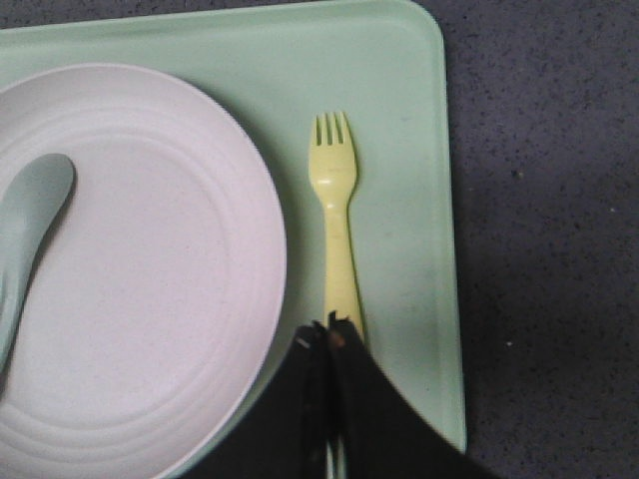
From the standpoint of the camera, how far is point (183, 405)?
0.824 ft

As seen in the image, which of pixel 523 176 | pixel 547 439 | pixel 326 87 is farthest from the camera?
pixel 326 87

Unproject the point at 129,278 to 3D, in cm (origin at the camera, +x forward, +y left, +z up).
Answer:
(26.9, 10.2, -2.8)

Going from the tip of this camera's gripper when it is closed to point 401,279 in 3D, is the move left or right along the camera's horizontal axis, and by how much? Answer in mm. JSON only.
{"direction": "right", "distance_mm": 41}

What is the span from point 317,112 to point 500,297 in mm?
140

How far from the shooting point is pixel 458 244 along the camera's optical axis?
10.02 inches

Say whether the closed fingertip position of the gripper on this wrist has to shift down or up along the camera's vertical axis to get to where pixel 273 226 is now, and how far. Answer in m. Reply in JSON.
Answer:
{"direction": "up", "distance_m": 0.033}

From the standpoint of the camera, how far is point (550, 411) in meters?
0.232

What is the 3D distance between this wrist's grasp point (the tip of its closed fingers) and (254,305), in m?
0.144

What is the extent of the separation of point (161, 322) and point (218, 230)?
5.7 cm

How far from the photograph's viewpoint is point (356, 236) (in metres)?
0.261

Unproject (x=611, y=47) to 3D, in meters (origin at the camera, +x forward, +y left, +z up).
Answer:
(0.268, -0.159, 0.098)

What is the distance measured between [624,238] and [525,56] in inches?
4.32

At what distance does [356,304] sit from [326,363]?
15.7 cm

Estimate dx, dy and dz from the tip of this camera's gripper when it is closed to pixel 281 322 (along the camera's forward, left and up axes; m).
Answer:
(0.139, 0.021, -0.017)

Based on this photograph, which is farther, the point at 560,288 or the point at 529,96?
the point at 529,96

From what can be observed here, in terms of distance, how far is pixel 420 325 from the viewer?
0.246 metres

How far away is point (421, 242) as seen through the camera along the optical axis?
255mm

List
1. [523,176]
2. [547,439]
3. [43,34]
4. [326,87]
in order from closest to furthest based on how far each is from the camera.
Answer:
[547,439]
[523,176]
[326,87]
[43,34]

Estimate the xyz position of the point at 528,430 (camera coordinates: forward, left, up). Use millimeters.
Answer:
(232, -99, -95)

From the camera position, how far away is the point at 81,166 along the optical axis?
287 mm

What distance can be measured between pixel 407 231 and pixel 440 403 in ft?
0.282

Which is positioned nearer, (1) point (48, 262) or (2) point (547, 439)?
(2) point (547, 439)

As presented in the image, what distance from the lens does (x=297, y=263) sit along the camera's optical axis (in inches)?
10.30

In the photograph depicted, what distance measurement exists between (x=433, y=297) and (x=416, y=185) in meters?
0.060

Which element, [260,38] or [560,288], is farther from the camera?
[260,38]

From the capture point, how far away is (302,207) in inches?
10.56
